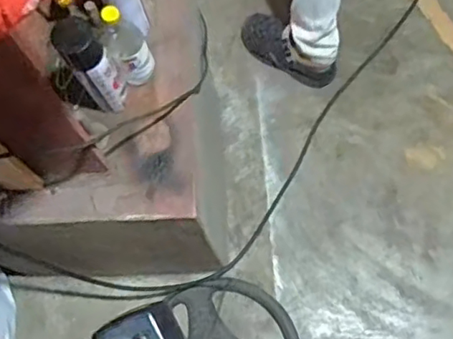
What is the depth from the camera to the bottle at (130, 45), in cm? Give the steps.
Edges: (104, 5), (145, 84)
Physical span across the view ≈ 15.1 cm
Span in the image = √((145 − 104)² + (84 − 5)²) = 89 px
Focal length ≈ 570 px
Distance from the camera = focal length × physical span / span in the image = 570 × 15.1 / 89 = 96.7 cm
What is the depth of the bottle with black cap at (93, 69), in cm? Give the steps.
Edges: (59, 18), (122, 109)
Physical span across the view ≈ 18.4 cm
Span in the image = √((122 − 59)² + (109 − 18)²) = 111 px
Distance from the camera = focal length × physical span / span in the image = 570 × 18.4 / 111 = 94.5 cm
